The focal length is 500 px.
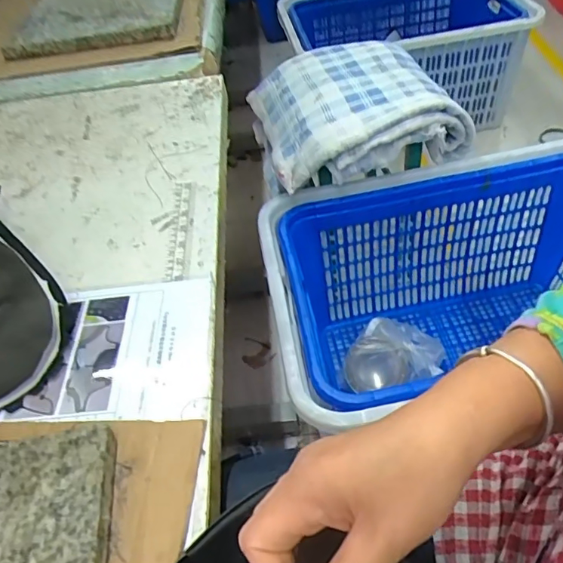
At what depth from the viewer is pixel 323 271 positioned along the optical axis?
1.25 m

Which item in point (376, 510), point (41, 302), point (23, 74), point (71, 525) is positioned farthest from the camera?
point (23, 74)

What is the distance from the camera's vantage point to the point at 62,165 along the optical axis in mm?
670

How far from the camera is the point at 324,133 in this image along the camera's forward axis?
1040 mm

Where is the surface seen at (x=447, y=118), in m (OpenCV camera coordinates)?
(0.353, -0.346, 1.064)

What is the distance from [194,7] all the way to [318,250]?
22.08 inches

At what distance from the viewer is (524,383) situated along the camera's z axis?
10.34 inches

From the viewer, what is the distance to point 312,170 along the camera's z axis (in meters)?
1.05

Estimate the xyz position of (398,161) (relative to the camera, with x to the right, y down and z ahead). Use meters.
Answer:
(0.258, -0.263, 1.107)

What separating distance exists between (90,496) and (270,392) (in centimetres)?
99.9

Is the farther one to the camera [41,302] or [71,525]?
[41,302]

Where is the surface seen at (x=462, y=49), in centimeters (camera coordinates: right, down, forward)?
(59.9, -76.7, 166.6)

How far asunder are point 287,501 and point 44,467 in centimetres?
20.6

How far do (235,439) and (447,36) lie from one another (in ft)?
4.57

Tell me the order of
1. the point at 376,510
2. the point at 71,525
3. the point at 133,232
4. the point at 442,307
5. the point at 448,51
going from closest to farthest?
the point at 376,510 → the point at 71,525 → the point at 133,232 → the point at 442,307 → the point at 448,51

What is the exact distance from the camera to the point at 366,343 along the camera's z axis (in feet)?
3.78

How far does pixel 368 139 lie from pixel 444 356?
55.2 cm

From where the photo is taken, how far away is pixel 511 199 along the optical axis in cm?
117.1

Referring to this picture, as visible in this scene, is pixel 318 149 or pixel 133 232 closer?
pixel 133 232

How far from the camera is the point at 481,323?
129.3 centimetres

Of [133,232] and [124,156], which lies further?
[124,156]

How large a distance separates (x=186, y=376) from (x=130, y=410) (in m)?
0.05

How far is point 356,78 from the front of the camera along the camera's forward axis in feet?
3.85
